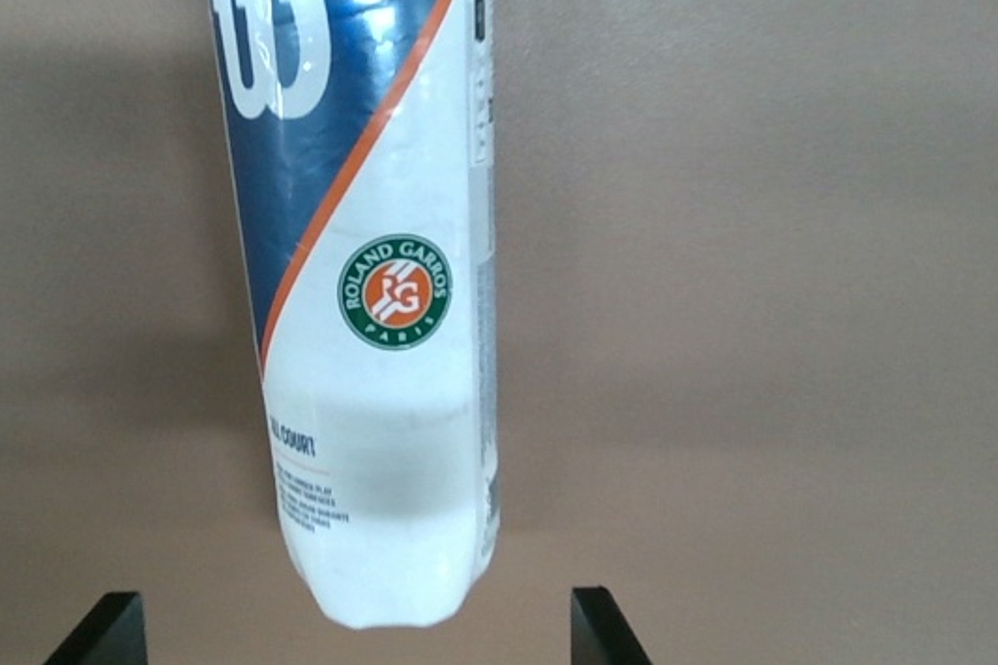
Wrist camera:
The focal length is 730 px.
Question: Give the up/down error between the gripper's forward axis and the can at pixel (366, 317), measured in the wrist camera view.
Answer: Nudge it 2.4in up.

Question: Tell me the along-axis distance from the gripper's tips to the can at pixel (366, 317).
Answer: Roughly 1.2in.

